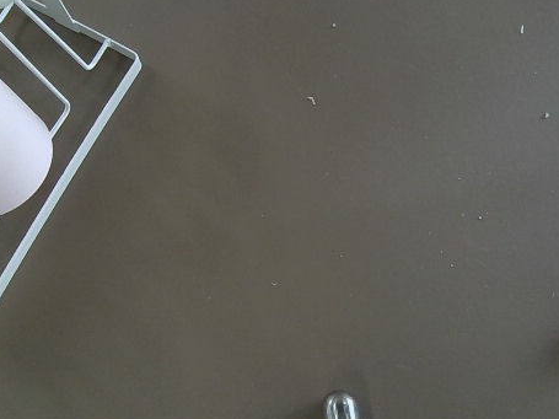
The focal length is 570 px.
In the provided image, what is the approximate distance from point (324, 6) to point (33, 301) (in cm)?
30.3

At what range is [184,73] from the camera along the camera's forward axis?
42.4 centimetres

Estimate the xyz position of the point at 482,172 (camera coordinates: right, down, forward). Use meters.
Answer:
(0.149, -0.027, 0.422)

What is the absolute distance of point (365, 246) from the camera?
407mm

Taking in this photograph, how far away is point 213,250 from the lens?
401 mm

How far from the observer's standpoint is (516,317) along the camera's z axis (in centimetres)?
40.4

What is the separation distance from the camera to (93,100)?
16.33 inches

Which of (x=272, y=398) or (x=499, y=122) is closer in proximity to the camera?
(x=272, y=398)

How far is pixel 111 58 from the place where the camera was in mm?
422

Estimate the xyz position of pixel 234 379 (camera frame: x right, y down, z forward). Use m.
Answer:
(-0.031, 0.114, 0.385)

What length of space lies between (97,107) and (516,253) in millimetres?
320

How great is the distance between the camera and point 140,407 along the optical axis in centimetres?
37.8

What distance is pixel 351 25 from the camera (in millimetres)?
439

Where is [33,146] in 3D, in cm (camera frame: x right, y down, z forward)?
(-13.2, -3.4, 30.5)

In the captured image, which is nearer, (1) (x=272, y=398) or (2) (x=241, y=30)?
(1) (x=272, y=398)

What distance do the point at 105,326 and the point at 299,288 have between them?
135 mm

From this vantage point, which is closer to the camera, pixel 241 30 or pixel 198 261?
pixel 198 261

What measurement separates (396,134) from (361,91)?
41 millimetres

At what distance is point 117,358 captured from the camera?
38.3cm

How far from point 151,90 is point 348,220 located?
0.568 feet

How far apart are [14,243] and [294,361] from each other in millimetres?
209
